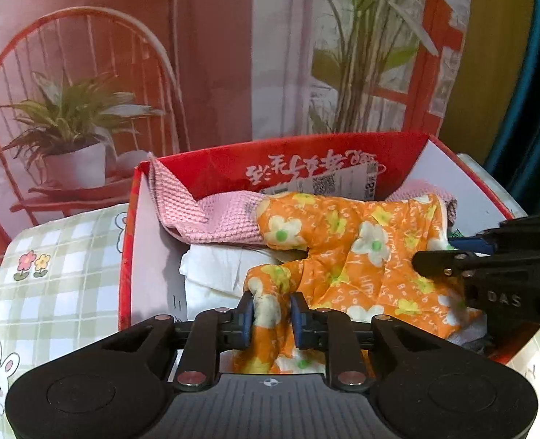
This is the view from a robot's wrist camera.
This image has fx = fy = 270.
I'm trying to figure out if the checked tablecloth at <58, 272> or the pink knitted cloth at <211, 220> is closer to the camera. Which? the pink knitted cloth
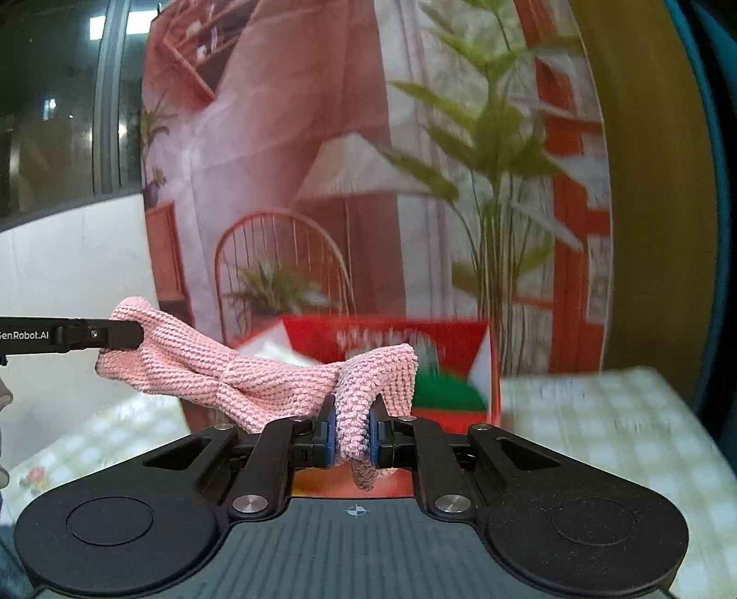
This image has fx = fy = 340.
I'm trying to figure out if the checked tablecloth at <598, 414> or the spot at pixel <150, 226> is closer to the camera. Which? the checked tablecloth at <598, 414>
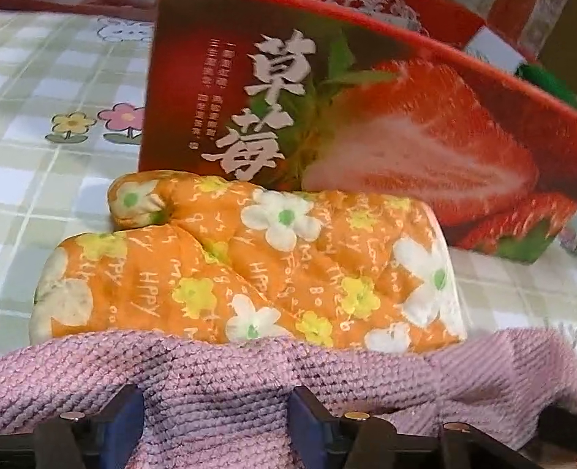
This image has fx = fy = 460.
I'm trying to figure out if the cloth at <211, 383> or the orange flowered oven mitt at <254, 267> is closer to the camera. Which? the cloth
